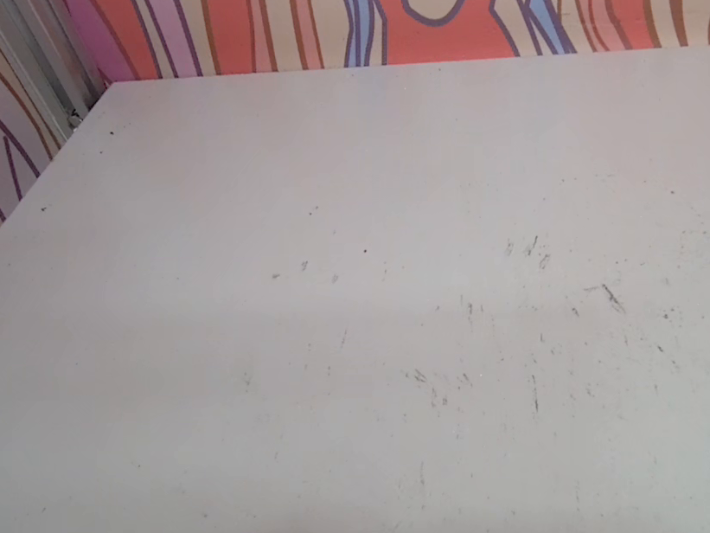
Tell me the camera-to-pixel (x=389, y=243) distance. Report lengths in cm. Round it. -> 28 centimeters
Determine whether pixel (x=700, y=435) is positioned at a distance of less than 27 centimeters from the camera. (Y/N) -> Y
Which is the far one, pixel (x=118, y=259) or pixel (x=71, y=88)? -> pixel (x=71, y=88)
